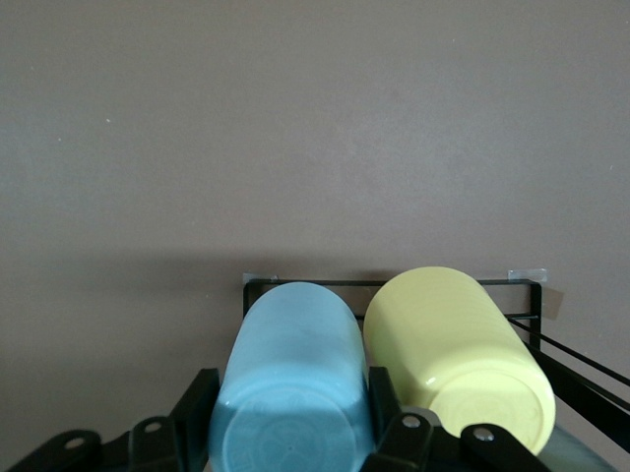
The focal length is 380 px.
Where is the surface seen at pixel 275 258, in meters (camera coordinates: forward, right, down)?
(0.299, -0.034, 0.014)

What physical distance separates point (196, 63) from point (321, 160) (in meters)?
0.120

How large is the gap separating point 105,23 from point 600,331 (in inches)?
18.03

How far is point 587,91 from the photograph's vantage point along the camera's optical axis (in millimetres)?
293

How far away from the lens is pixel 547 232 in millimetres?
302

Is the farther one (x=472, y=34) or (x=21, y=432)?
(x=21, y=432)

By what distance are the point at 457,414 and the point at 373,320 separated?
0.228 ft

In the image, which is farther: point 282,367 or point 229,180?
point 229,180

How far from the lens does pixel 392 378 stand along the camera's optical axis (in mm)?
165

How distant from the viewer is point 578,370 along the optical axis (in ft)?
1.027

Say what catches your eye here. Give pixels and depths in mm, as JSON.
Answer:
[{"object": "light blue cup", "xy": [291, 389], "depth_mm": 131}]

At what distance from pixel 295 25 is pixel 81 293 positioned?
267 mm

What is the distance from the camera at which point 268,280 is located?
0.297 m

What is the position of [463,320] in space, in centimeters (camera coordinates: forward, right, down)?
(16.3, 6.2, 3.4)

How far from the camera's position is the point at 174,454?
9.4 cm

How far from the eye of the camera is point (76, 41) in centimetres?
28.5

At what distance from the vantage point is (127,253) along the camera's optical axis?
0.978 feet
